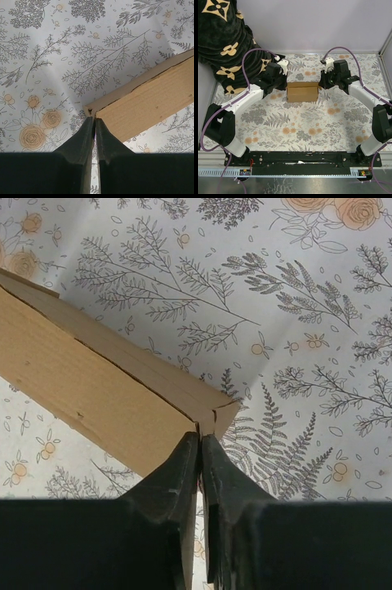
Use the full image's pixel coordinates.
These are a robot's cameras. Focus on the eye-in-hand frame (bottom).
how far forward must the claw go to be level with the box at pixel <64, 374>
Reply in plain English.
The remaining forward travel before the fingers are even with the box at pixel <64, 374> is 5.6 cm.

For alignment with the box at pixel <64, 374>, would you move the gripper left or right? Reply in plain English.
With the gripper as reference, the box at pixel <64, 374> sits to the left.

